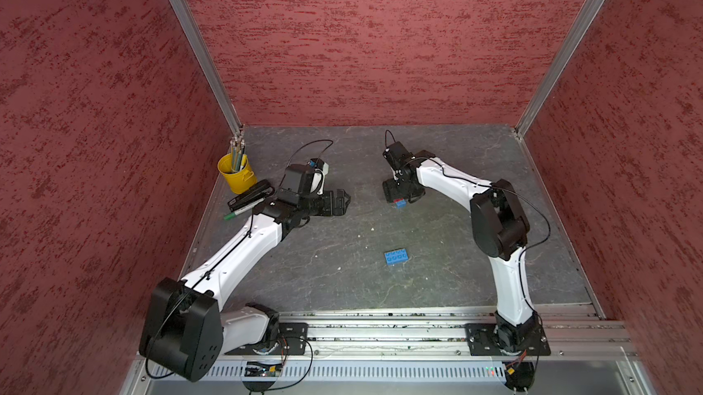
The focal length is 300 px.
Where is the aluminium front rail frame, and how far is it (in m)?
(354, 356), 0.736 m
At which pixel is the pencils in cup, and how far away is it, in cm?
(238, 155), 95.5 cm
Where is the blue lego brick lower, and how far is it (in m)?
(398, 255), 0.881 m
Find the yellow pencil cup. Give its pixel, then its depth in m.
(239, 181), 0.982 m
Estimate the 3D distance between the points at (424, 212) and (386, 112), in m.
0.44
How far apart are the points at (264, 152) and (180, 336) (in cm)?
79.2
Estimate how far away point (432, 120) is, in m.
1.24
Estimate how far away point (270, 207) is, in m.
0.60
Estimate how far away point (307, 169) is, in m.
0.67
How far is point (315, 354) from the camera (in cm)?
73.0
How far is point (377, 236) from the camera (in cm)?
93.7
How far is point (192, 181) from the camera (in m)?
0.95
